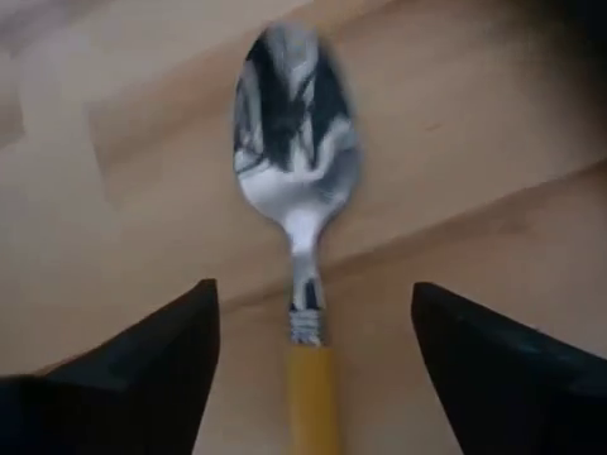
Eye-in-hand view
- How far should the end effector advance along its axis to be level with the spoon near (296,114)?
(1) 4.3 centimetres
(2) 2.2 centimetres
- 1
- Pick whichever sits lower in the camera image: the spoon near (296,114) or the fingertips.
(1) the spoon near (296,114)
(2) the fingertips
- 2
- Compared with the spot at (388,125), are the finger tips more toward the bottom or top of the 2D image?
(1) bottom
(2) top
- 1
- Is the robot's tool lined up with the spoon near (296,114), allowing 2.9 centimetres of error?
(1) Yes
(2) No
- 2
